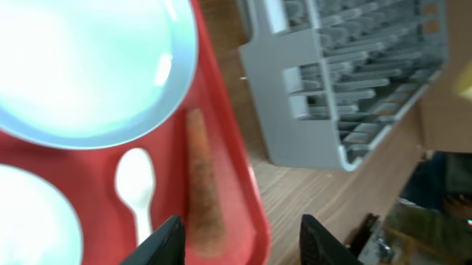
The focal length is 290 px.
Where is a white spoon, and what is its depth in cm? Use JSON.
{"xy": [134, 183], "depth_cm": 24.6}
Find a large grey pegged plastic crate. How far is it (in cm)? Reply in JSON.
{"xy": [344, 54], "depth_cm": 43.0}
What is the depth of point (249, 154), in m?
0.35
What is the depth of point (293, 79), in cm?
31.2
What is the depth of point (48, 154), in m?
0.21
